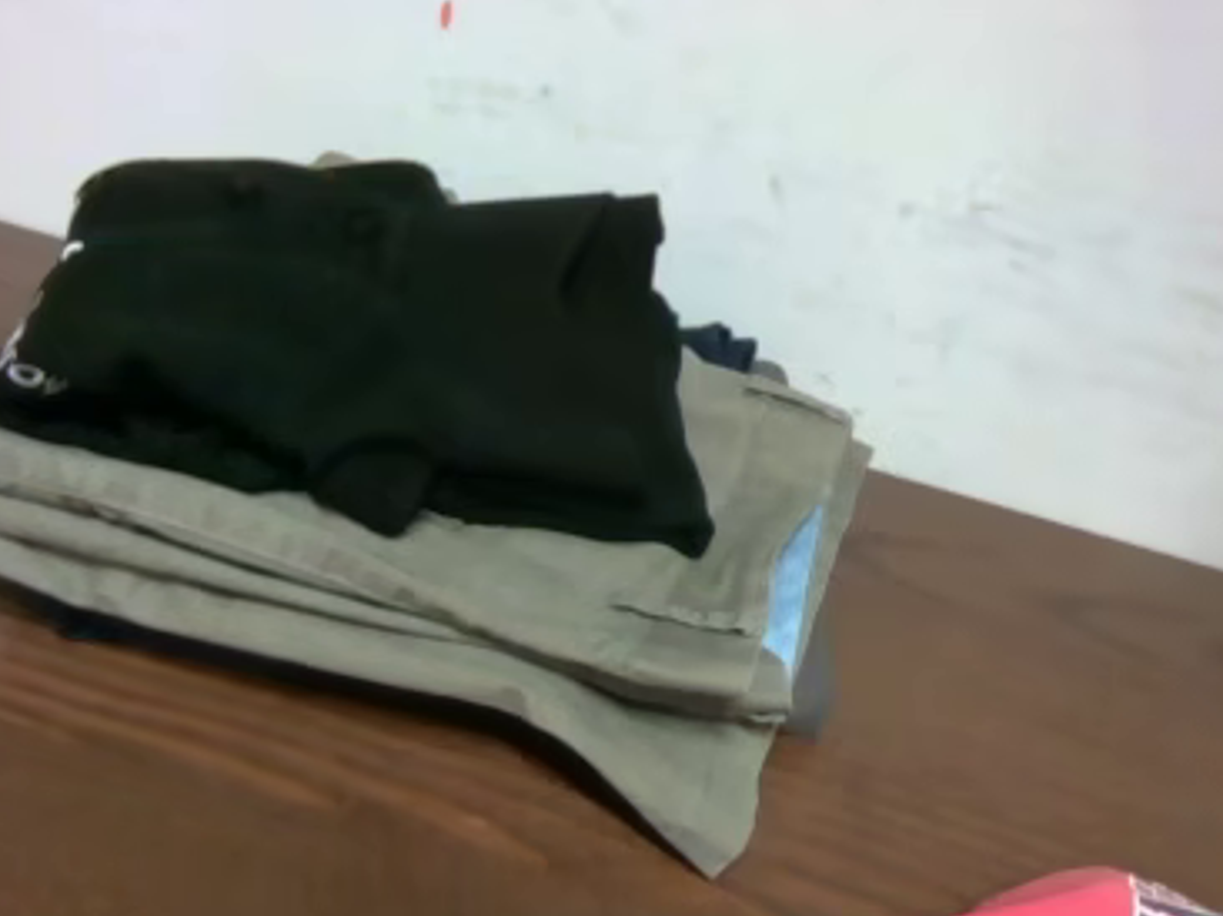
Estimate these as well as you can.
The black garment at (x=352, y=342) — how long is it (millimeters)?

206 mm

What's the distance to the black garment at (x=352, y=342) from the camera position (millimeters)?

333 mm

